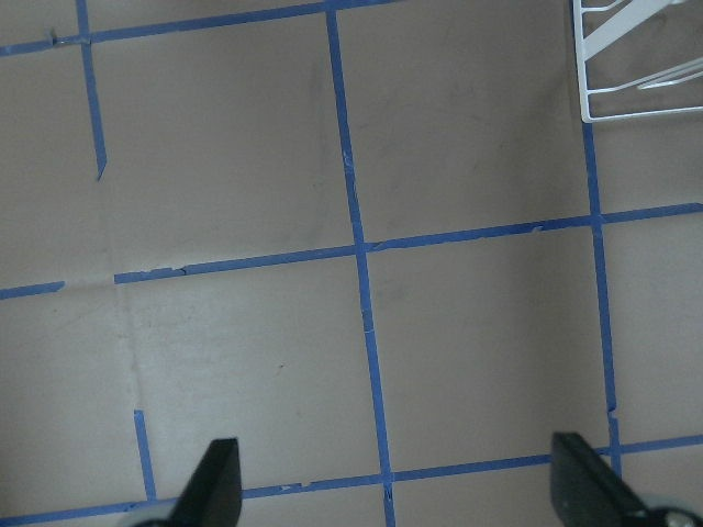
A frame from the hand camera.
The estimated depth of the spot at pixel (435, 235) from the camera is 20.3 inches.
Measured from the camera, the spot at pixel (181, 372) is 20.8 inches away.
Seen from the camera, the spot at pixel (183, 164) lies at a depth of 20.2 inches.
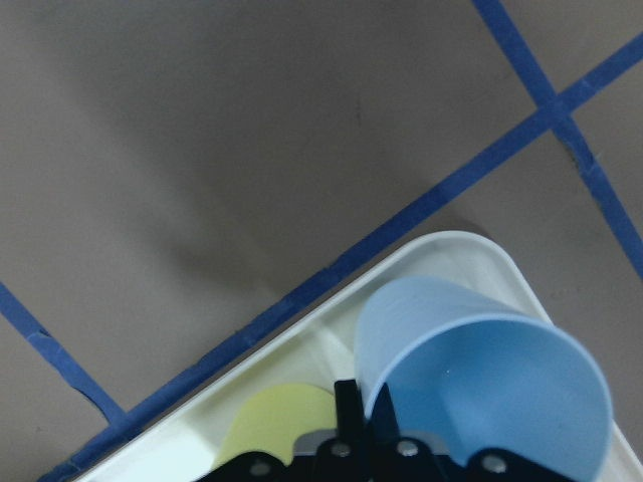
The estimated depth of the spot at pixel (189, 237) from the camera is 7.9 inches.
Measured from the camera, the spot at pixel (260, 79) is 7.5 inches away.
Seen from the camera, the spot at pixel (37, 228) lies at a depth of 7.7 inches.
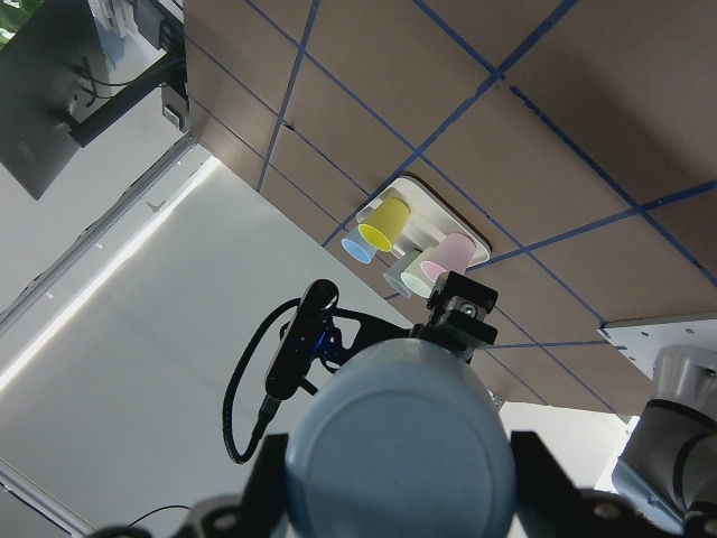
The estimated depth of the spot at pixel (445, 45) from the camera is 24.4 inches.
Measured from the camera, the spot at pixel (512, 127) is 26.0 inches away.
Seen from the camera, the spot at pixel (335, 164) lies at a depth of 41.1 inches.
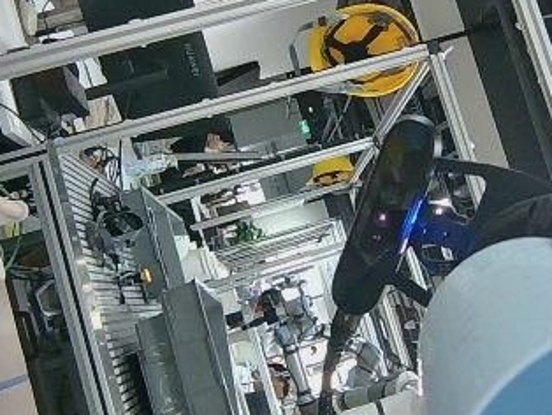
The estimated depth of the spot at pixel (97, 327) from the camera is 72.4 inches.
Measured from the camera, the spot at pixel (340, 349) is 16.3 inches away.
Seen from the camera, the spot at pixel (528, 36) lies at a depth of 50.4 inches.
